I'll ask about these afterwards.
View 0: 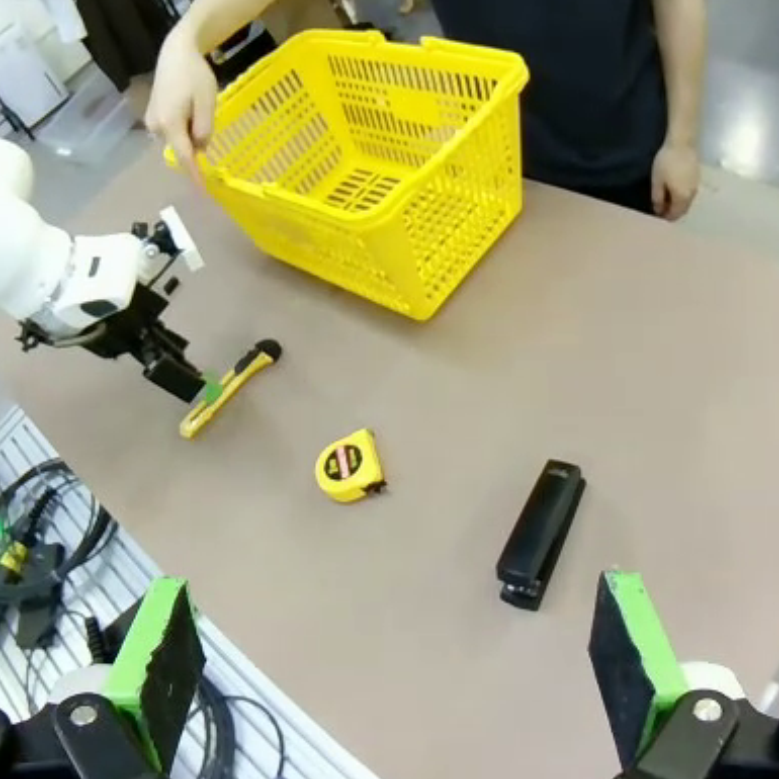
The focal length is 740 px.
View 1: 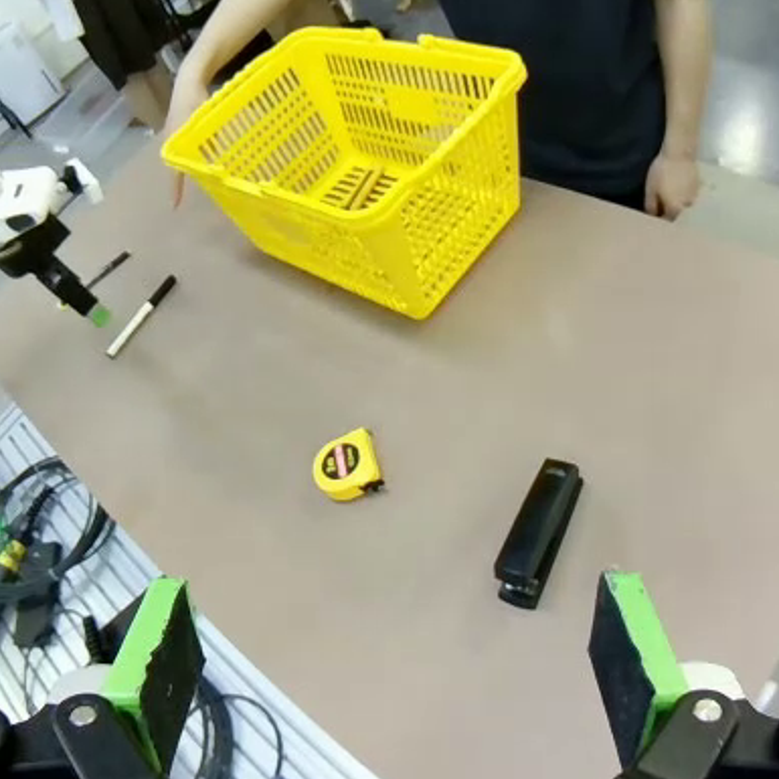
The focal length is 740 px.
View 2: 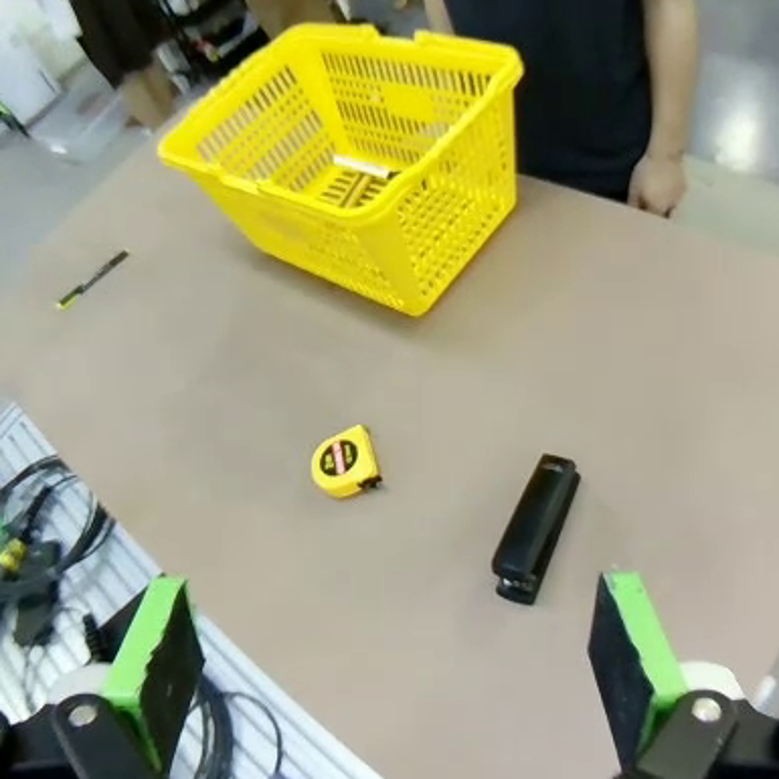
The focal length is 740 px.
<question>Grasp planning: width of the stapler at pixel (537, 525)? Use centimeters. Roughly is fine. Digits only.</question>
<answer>4</answer>
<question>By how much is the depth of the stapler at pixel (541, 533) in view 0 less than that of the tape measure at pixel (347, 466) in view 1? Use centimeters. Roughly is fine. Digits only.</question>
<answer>11</answer>
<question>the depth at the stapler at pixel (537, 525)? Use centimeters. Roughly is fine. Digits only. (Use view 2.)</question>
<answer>55</answer>
